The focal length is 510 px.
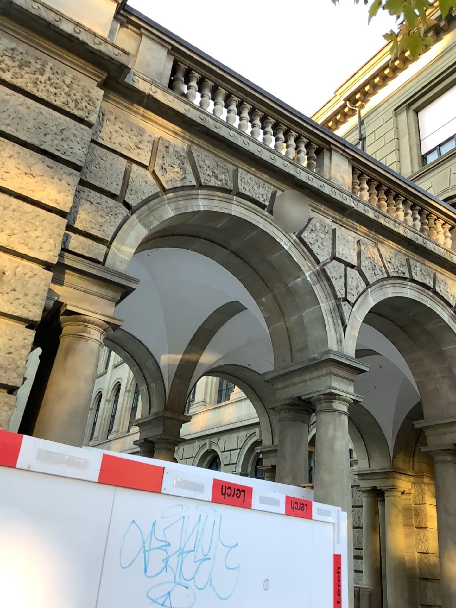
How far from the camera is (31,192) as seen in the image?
13.6ft

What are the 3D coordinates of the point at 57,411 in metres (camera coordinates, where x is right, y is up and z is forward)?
(-1.34, -0.89, 3.99)

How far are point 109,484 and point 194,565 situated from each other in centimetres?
93

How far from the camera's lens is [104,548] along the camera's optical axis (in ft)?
8.65

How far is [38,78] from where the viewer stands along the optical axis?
4.54m

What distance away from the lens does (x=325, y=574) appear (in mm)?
4598

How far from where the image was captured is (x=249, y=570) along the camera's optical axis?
3.64 metres

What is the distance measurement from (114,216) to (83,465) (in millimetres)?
2775

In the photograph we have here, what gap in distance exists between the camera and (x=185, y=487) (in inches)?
126

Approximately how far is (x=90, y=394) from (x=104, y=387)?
0.47ft

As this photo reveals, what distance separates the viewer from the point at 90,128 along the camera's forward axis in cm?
476

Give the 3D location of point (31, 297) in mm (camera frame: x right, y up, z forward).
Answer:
(-1512, 7, 3896)

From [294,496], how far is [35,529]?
2.49 meters

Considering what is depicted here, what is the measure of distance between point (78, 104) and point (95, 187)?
81cm

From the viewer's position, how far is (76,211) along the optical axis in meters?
4.43

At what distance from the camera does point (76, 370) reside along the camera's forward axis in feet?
13.7

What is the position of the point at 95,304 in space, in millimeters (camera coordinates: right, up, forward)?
(-1137, -54, 4352)
